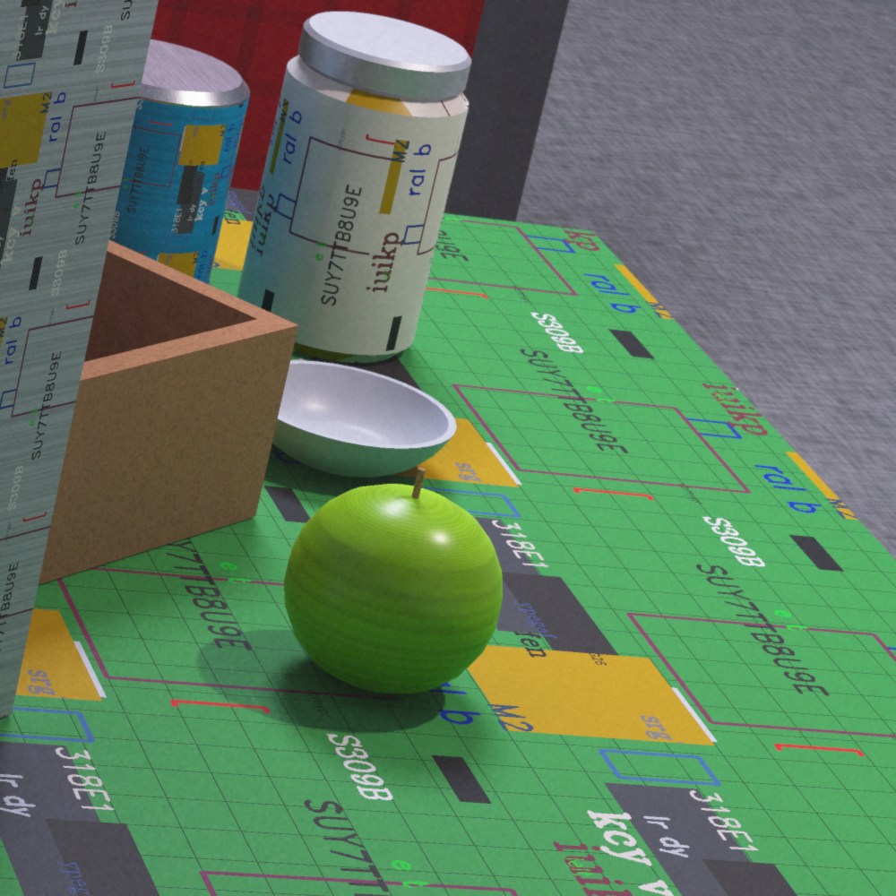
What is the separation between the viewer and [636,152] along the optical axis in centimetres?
551.9

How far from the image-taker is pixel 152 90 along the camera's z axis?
155.8 centimetres

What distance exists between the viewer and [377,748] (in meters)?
1.31

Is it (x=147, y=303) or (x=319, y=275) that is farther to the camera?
(x=319, y=275)

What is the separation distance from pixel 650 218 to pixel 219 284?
3.56 m

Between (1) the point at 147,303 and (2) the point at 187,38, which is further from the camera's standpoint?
(2) the point at 187,38

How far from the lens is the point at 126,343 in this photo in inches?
58.13

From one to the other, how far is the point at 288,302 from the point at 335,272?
0.02 meters

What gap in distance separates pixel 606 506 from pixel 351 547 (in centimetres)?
26.1

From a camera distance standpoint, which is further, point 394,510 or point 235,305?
point 235,305

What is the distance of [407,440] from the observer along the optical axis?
1559 millimetres

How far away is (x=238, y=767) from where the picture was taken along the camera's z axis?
4.181 feet

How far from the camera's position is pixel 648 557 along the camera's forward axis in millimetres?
1523

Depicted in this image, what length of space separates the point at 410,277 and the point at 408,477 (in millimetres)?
128

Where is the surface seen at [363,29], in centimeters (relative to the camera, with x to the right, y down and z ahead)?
(-3.4, -16.9, 163.7)

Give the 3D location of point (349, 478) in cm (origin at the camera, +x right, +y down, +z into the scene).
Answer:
(-3.7, 1.2, 152.9)

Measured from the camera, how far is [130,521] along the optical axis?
1402 millimetres

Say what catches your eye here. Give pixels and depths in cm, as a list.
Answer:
- bowl [357, 421]: 157.0 cm
